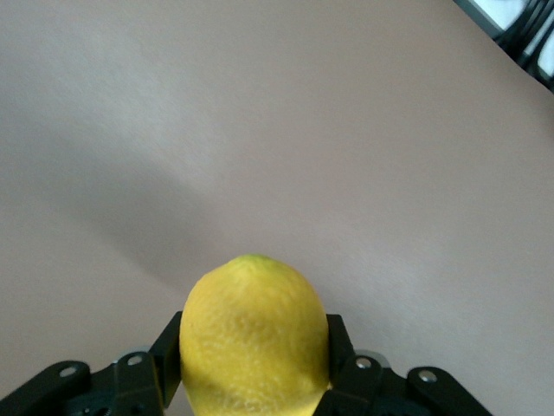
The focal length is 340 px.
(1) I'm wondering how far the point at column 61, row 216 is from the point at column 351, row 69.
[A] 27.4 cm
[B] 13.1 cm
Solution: A
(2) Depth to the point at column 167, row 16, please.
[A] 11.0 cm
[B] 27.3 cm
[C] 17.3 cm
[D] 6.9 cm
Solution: B
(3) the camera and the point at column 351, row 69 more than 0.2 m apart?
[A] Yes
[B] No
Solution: A
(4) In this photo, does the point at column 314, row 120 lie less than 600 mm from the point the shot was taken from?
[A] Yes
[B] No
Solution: A
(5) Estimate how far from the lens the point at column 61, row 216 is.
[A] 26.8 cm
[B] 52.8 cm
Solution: A
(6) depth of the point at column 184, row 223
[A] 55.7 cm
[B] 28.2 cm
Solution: B
